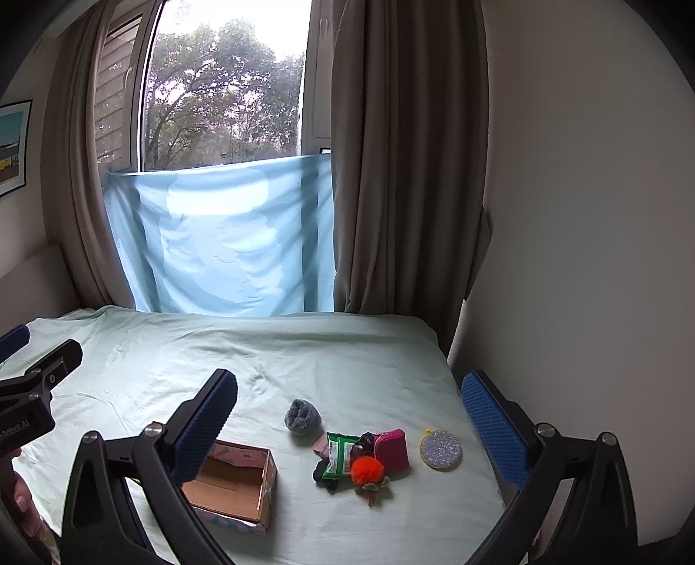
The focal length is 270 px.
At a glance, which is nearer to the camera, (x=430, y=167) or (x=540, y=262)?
(x=540, y=262)

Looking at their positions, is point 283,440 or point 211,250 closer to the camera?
point 283,440

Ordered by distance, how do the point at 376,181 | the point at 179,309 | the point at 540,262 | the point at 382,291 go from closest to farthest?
the point at 540,262, the point at 376,181, the point at 382,291, the point at 179,309

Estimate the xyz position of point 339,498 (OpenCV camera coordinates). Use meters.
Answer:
(-0.017, 0.434, 0.454)

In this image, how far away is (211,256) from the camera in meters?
1.16

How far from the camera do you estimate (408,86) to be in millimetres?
686

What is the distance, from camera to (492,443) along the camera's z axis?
8.0cm

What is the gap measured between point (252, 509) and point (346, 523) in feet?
0.66

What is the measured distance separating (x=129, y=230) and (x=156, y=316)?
0.51 metres

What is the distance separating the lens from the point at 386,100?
2.250 ft

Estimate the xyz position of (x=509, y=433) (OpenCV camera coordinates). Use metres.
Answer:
(0.055, 0.046, 0.069)

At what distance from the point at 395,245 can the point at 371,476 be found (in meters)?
0.78

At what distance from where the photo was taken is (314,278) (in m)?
1.22

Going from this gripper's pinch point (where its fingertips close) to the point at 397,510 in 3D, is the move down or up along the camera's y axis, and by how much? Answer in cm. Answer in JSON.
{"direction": "down", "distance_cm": 41.5}

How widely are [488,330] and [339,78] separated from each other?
1.00 metres

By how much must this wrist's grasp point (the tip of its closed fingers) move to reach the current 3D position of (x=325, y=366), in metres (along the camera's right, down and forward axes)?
(-0.070, 0.182, 0.689)

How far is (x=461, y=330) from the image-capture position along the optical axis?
1.05m

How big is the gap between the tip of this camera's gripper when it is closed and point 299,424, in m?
0.53

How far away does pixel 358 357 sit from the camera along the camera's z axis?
0.85 m

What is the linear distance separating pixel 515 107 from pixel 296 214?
94.0 cm

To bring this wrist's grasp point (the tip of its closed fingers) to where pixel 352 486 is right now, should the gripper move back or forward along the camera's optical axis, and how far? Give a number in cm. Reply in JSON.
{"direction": "forward", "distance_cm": 35.0}

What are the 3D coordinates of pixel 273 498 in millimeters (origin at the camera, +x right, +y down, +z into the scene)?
(-161, 437, 441)

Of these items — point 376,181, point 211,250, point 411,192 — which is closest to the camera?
point 376,181

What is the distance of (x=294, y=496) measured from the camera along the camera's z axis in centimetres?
45.3

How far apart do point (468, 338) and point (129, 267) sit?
1708 millimetres

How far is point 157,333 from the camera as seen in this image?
0.89 m

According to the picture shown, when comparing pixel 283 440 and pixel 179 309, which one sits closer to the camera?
pixel 283 440
